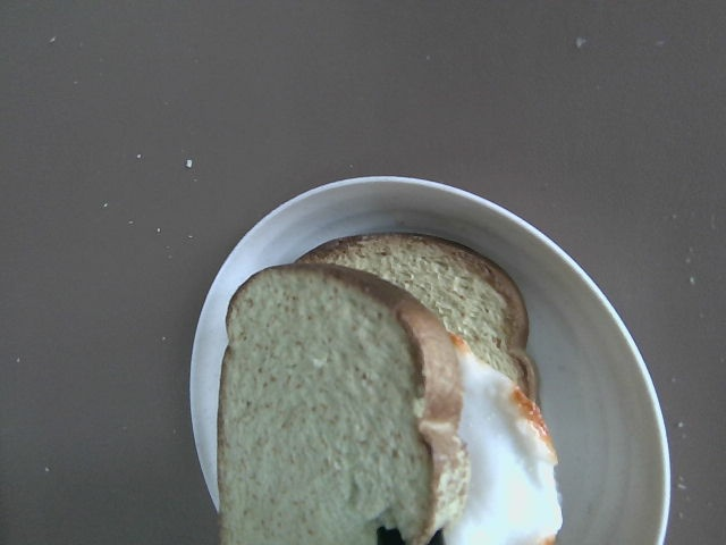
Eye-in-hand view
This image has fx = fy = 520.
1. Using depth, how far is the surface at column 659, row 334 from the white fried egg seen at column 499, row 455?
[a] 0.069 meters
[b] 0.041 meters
a
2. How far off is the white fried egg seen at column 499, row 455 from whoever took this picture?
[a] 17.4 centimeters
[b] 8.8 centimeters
a
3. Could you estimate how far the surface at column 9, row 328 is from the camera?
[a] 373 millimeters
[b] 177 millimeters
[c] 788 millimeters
a
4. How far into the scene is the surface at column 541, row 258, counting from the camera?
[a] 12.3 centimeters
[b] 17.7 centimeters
b
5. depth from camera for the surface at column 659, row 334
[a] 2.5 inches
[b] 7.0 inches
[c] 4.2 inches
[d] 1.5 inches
b
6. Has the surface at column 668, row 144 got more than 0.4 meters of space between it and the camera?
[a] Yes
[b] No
b
